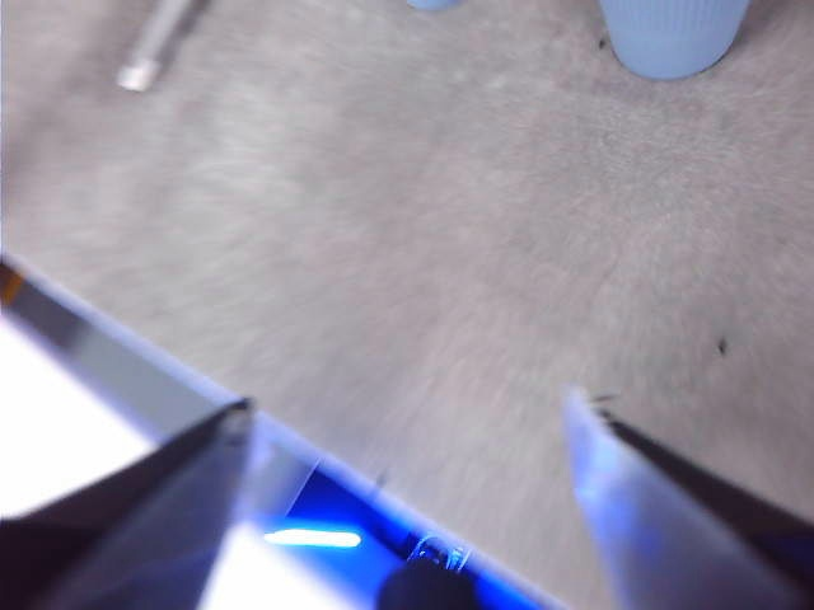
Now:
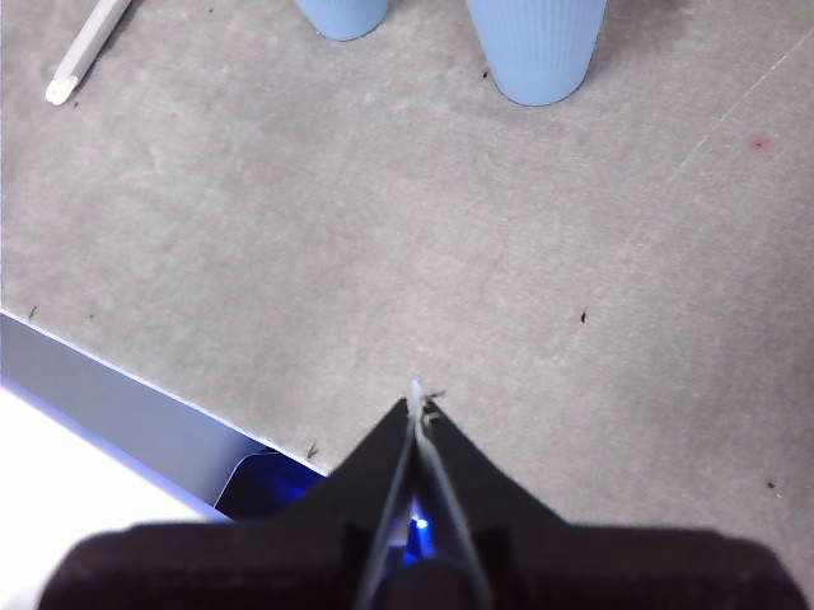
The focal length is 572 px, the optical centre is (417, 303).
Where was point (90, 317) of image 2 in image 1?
[159, 313]
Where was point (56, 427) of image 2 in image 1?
[117, 431]
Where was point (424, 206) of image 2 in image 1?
[520, 202]
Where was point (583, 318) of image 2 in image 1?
[721, 347]
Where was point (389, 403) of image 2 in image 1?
[470, 436]
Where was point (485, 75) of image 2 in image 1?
[601, 44]
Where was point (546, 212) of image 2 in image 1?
[675, 212]
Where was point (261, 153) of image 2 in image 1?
[337, 140]
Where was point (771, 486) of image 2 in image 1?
out of view
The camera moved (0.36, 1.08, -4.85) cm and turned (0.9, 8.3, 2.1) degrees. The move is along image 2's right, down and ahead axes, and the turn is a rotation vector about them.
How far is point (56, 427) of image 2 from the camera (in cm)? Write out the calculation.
In image 1: (117, 431)
Lens distortion: small
Without the rotation = (117, 431) rotated by (-0.9, -8.3, -2.1) degrees = (6, 467)
Disparity in x = 6 − 56 = -50 px
Pixels from centre = 6 − 417 = -411 px
Depth = (focal length × move right − pixels from centre × move ahead) ÷ disparity = (572 × 0.36 − (-411) × (-4.85)) ÷ (-50) = (205.92 − 1993.35) ÷ (-50) = -1787.43 ÷ (-50) = 35.7 cm
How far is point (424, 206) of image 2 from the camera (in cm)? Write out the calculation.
In image 1: (520, 202)
Lens distortion: small
Without the rotation = (520, 202) rotated by (-0.9, -8.3, -2.1) degrees = (432, 211)
Disparity in x = 432 − 424 = 8 px, too small to triangulate
Estimated depth ≈ 34.0 cm
